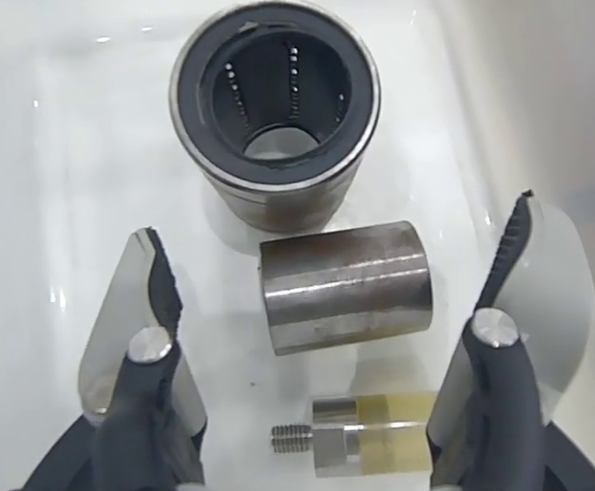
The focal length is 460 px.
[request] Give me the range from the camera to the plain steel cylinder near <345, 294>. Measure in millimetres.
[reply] It's 134 mm away.
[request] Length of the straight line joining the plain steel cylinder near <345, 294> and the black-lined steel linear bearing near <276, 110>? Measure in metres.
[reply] Looks like 0.069 m.
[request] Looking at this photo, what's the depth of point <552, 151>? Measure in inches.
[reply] Roughly 6.0 in from the viewpoint.
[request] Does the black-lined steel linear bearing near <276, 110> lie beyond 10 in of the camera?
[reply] no
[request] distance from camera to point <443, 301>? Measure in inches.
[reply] Its depth is about 6.7 in.
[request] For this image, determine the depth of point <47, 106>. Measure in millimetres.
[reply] The camera is 183 mm from point <47, 106>.
